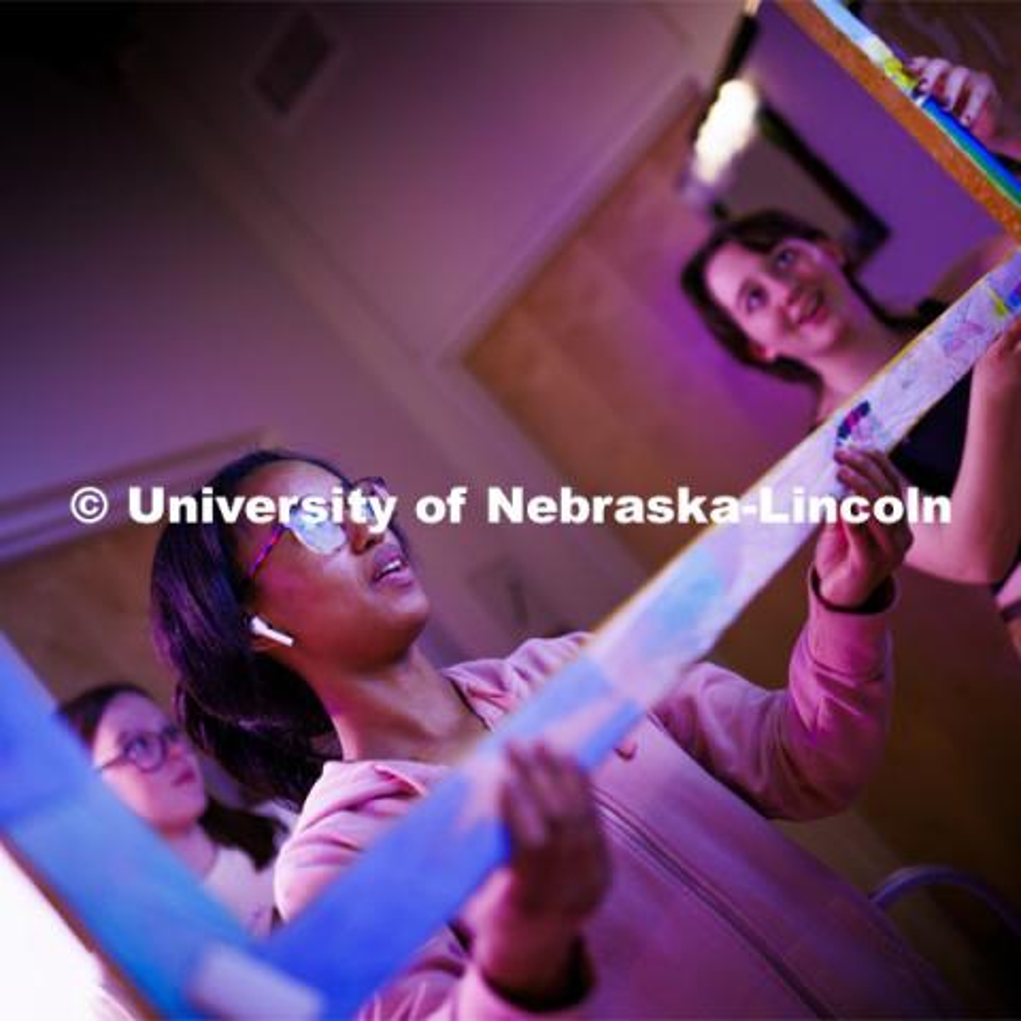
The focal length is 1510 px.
max dimension of the eyeglasses seen at 322,526: 0.14 m
the young woman with glasses seen at 177,798 or the eyeglasses seen at 322,526 in front: the eyeglasses
distance camera to the woman with long dark hair seen at 639,822: 1.33 m
